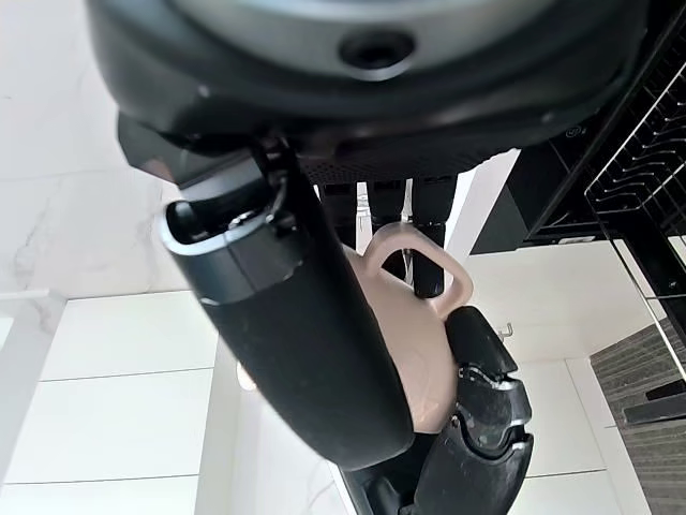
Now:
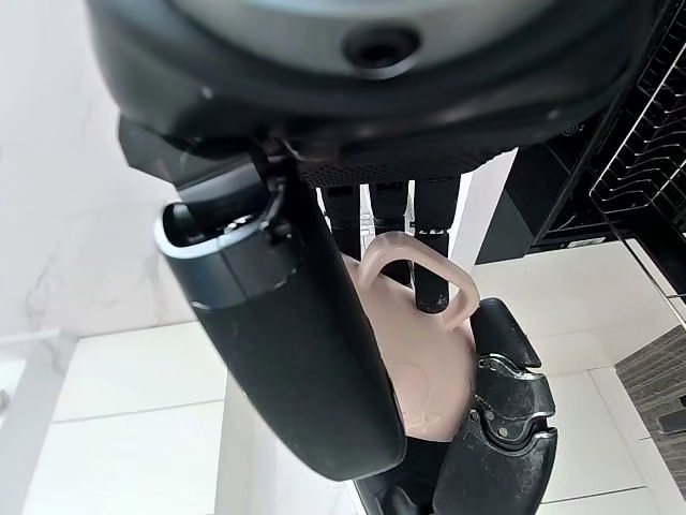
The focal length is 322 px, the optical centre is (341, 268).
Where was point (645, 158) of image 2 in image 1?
[642, 162]
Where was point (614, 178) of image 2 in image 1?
[610, 180]
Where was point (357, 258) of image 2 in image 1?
moved
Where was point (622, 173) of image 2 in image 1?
[618, 175]
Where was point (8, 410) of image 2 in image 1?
out of view
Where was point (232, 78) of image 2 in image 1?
on the gripper
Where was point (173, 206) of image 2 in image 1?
on the gripper
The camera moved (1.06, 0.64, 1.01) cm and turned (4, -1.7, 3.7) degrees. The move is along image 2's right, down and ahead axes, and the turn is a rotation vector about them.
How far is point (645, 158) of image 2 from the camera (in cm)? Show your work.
Same point in image 1: (642, 162)
Lens distortion: small
Corrected for the turn = (642, 162) rotated by (-4, 1.7, -3.7) degrees = (646, 164)
Disparity in y = 164 - 158 = 6 px, too small to triangulate
Depth by eye ~ 47.5 cm
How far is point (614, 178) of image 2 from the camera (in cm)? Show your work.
Same point in image 1: (610, 180)
Lens distortion: small
Corrected for the turn = (610, 180) rotated by (-4, 1.7, -3.7) degrees = (616, 184)
Disparity in y = 184 - 178 = 6 px, too small to triangulate
Depth by eye ~ 49.9 cm
